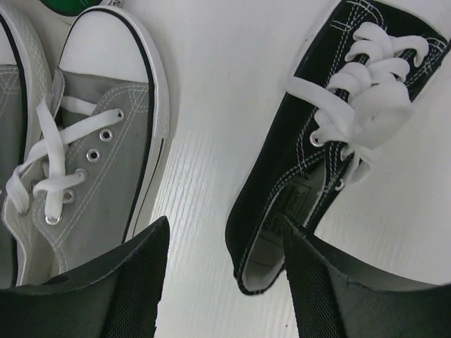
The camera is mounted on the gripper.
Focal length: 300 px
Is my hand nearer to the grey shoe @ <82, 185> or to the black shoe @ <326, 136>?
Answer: the black shoe
